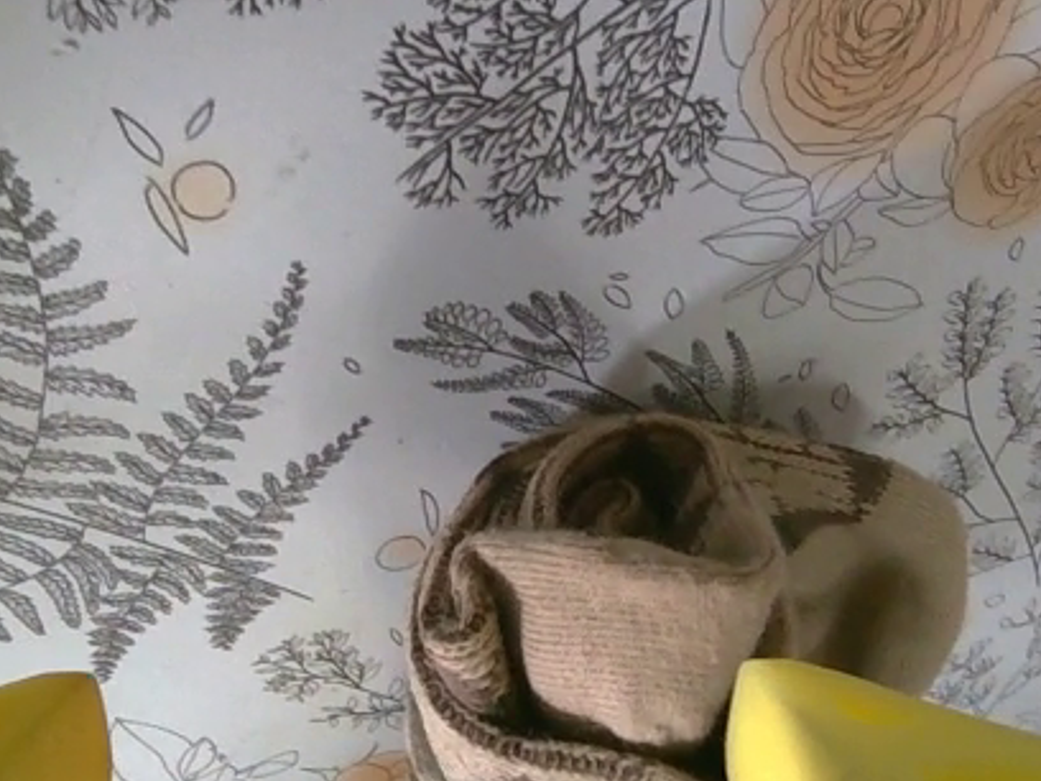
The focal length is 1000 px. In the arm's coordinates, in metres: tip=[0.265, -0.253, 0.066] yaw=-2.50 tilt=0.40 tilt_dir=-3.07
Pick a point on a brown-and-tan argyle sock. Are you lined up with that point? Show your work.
Brown-and-tan argyle sock: pixel (634, 555)
Going straight down, the gripper lands at: (283, 384)
Gap right in the picture ≈ 0.029 m
Gap up in the picture ≈ 0.000 m
Picture right, in the arm's axes = (cos(yaw), sin(yaw)) = (cos(-2.50), sin(-2.50)) = (-0.801, -0.598)
Picture up, in the arm's axes = (-sin(yaw), cos(yaw)) = (0.598, -0.801)
Move = gap right × picture right + gap up × picture up = 0.029 × (-0.801, -0.598) + 0.000 × (0.598, -0.801) = (-0.023, -0.017) m
Target = tip + move = (0.265, -0.253) + (-0.023, -0.017) = (0.242, -0.270) m
Length of the move = √((-0.023)² + (-0.017)²) = 0.029 m
Lined up (within 0.02 m)? 0.029 ≥ 0.02, so no
